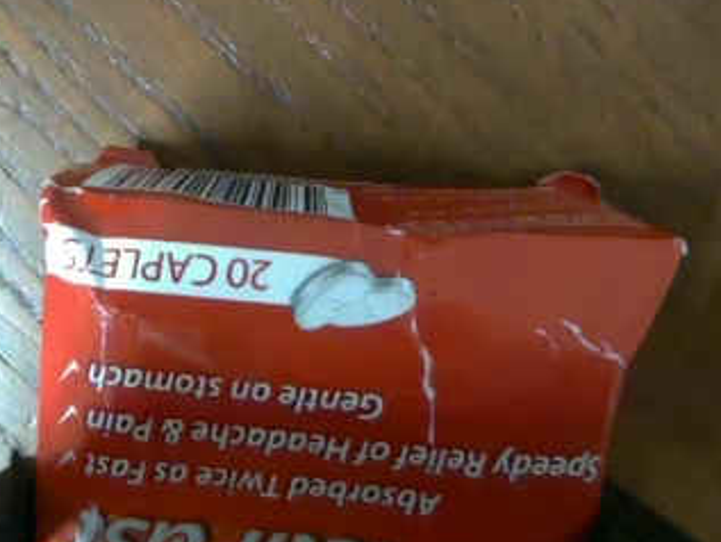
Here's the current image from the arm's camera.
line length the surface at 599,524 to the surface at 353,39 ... 0.071 meters
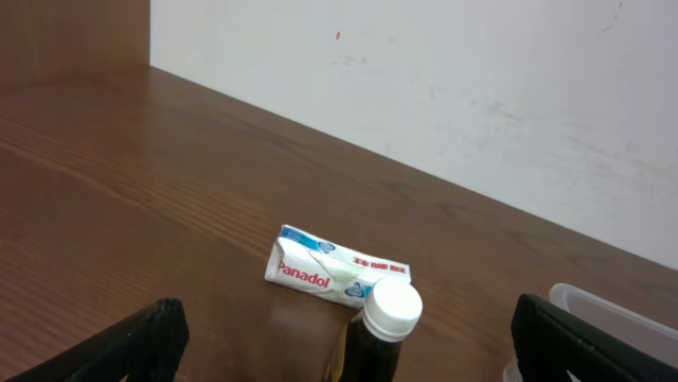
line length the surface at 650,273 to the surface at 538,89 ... 0.349 meters
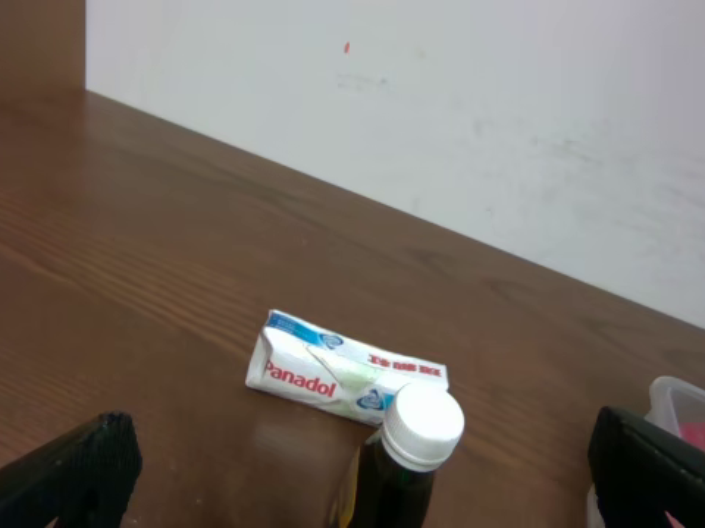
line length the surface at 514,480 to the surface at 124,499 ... 0.287 meters
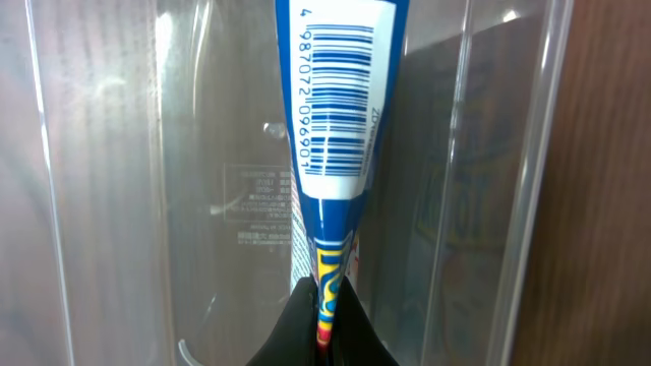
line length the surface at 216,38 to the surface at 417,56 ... 0.098 meters
